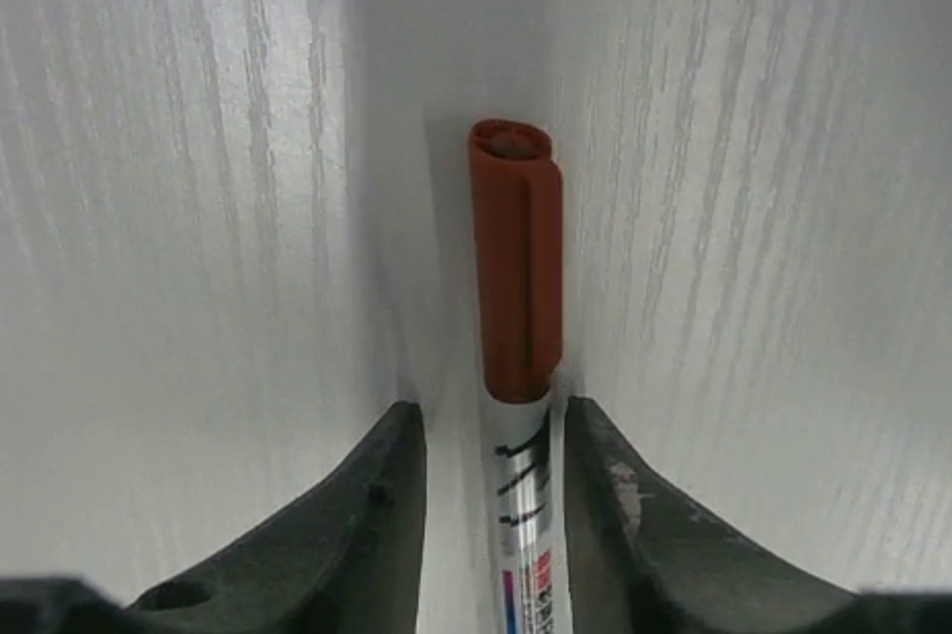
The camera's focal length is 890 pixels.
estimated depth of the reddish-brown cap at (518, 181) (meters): 0.12
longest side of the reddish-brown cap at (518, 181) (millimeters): 42
